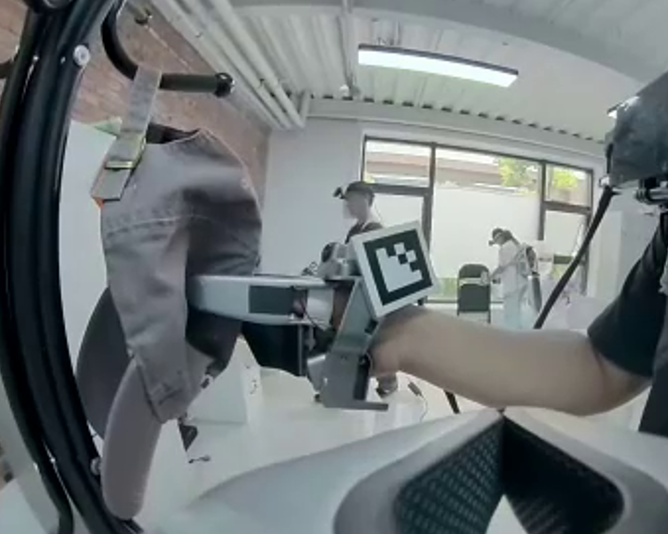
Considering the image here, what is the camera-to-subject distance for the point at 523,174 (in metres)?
3.16

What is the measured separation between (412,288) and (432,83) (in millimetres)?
3015

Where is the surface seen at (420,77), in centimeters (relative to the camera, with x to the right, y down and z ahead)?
(70.6, -179.7, 243.6)

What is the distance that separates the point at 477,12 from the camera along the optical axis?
136.0cm

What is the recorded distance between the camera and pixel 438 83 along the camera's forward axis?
248.4 centimetres

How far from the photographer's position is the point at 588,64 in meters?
1.28

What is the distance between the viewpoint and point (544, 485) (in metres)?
0.06

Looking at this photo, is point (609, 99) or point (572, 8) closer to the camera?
point (572, 8)

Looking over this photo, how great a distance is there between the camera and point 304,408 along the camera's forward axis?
2.15 metres

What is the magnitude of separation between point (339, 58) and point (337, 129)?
1019 mm

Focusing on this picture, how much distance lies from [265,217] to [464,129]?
253.6 cm

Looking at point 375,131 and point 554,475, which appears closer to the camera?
point 554,475

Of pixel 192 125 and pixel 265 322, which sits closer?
pixel 265 322

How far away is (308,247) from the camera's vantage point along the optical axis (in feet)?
11.65

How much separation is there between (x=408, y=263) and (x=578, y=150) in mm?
4126

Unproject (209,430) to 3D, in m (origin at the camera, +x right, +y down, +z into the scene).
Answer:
(-0.858, 1.039, 1.890)

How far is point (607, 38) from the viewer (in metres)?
1.12

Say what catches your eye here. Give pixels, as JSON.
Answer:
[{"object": "low hook", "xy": [190, 83]}]
